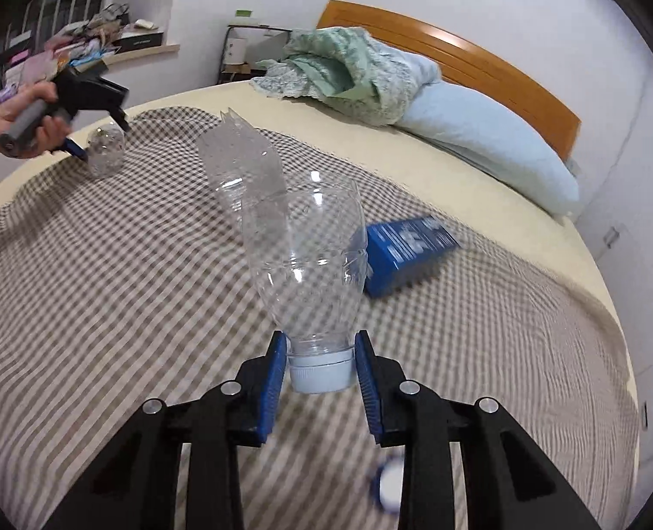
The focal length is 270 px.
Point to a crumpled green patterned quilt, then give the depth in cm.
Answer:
[349,76], 65.6 cm

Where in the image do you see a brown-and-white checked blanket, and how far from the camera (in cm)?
(107, 287), 18.1 cm

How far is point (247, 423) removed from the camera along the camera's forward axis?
62 mm

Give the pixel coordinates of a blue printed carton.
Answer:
(409, 252)

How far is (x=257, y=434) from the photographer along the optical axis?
60mm

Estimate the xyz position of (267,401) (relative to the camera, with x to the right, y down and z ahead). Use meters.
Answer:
(-0.018, 0.041, 0.072)

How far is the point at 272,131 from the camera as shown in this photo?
1.643 ft

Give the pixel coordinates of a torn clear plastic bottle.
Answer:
(310, 252)

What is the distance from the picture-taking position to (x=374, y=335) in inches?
9.62

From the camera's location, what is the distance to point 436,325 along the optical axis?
0.896 ft

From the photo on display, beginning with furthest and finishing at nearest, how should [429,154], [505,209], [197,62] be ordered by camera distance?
1. [197,62]
2. [429,154]
3. [505,209]

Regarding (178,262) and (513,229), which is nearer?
(178,262)

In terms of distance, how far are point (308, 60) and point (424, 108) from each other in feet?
1.396

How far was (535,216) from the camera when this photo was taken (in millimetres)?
701

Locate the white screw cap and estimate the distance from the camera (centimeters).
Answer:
[321, 371], 10.7 centimeters

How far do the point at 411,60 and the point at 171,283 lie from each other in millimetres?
954

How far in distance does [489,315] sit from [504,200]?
562 mm

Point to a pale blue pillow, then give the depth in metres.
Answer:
(487,145), 0.744 metres

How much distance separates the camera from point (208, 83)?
1.343 metres

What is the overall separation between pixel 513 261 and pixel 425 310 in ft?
0.939

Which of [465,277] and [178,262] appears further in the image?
[465,277]

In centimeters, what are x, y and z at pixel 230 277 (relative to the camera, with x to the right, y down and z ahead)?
(-8.8, 1.1, 23.4)

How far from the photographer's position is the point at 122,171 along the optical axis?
0.960 feet
